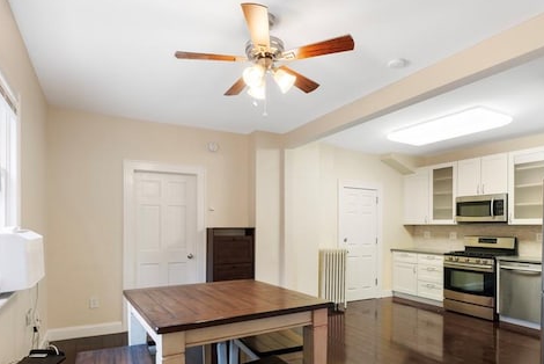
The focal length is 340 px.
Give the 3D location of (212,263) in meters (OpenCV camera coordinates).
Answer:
(-0.74, 1.02, 4.19)

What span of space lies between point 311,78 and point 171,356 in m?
2.45

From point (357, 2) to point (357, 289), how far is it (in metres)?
4.64

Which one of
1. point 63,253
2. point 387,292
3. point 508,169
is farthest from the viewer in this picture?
point 387,292

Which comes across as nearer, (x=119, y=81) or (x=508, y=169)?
(x=119, y=81)

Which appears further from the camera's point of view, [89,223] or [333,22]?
[89,223]

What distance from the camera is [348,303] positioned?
17.7ft

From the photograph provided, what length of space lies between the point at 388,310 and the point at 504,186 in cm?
240

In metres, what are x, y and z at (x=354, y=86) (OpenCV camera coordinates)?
(0.76, -0.86, 3.20)

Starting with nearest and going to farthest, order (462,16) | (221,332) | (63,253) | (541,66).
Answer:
(221,332) < (462,16) < (541,66) < (63,253)

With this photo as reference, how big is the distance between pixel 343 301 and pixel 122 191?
3500mm

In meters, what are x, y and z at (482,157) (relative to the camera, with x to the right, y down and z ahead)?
(3.12, -0.36, 5.15)

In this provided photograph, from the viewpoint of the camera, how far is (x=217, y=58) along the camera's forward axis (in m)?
2.11

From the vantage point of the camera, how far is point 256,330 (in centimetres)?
157

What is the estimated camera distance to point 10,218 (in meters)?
2.20

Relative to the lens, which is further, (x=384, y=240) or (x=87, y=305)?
(x=384, y=240)

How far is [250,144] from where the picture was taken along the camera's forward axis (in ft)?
16.0

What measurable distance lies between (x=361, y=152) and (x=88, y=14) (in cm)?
467

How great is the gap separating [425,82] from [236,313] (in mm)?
2319

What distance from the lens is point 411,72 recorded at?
2.88 m

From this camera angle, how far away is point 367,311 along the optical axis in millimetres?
4982

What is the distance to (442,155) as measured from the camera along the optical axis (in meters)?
6.00

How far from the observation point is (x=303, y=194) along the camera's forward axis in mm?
5021
